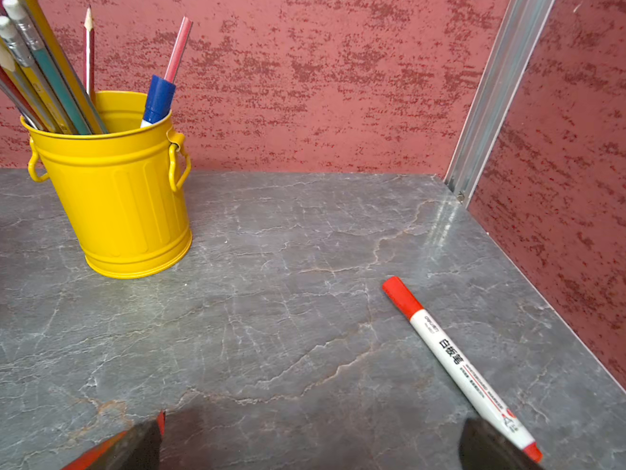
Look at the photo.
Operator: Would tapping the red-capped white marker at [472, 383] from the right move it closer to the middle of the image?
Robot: yes
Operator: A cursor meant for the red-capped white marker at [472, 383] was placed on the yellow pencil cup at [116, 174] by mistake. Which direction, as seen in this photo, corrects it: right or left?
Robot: right
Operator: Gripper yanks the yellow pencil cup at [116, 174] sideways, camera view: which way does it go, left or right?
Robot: right
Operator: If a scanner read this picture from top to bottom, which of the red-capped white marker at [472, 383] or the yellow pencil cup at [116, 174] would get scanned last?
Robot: the red-capped white marker
